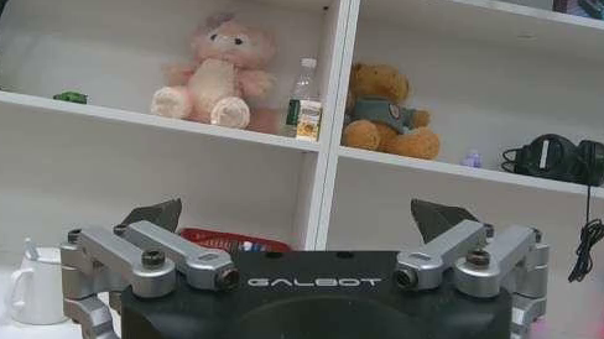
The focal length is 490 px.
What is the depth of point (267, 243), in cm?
109.8
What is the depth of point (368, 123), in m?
0.97
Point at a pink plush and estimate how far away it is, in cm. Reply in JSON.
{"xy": [215, 79], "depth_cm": 103.4}
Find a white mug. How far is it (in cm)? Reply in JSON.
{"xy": [37, 288], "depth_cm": 73.0}
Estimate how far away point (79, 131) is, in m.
1.13
